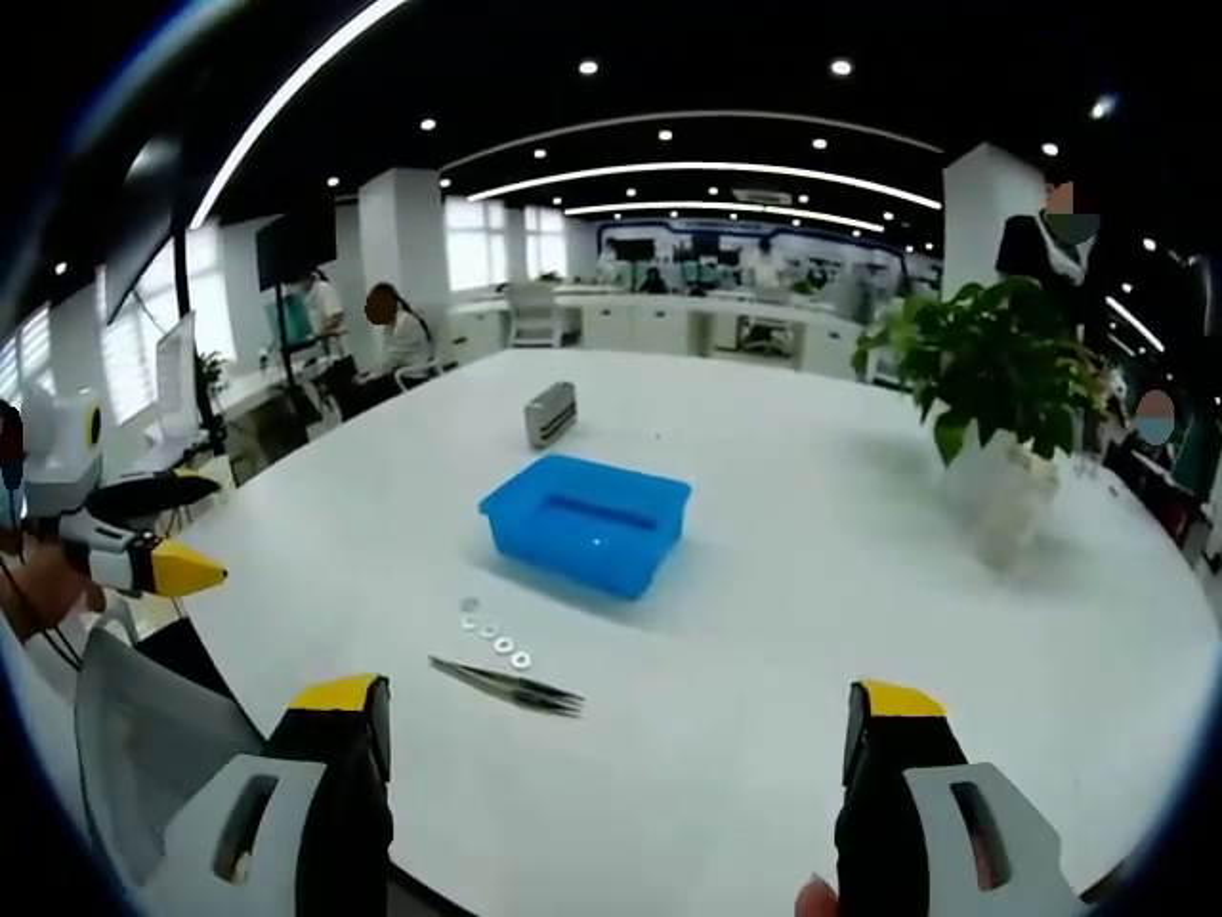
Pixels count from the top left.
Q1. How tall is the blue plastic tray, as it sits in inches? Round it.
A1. 2 inches

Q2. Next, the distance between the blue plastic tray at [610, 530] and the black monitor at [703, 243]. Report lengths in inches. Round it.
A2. 227 inches

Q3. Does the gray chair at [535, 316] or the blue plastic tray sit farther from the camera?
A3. the gray chair

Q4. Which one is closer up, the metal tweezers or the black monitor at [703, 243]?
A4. the metal tweezers

